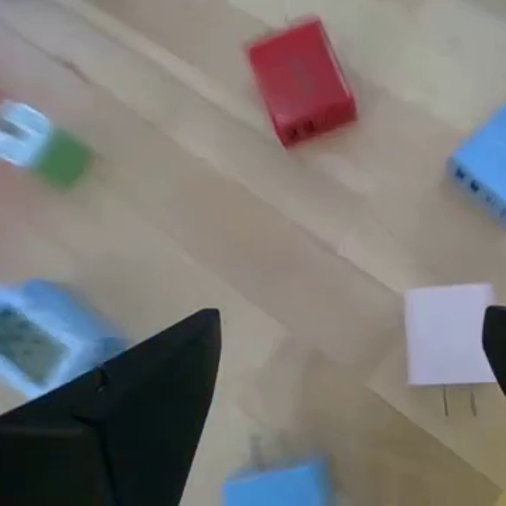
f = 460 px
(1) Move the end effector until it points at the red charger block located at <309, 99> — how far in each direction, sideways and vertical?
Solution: left by 1.5 cm / up by 4.6 cm
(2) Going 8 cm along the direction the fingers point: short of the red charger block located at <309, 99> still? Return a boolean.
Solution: true
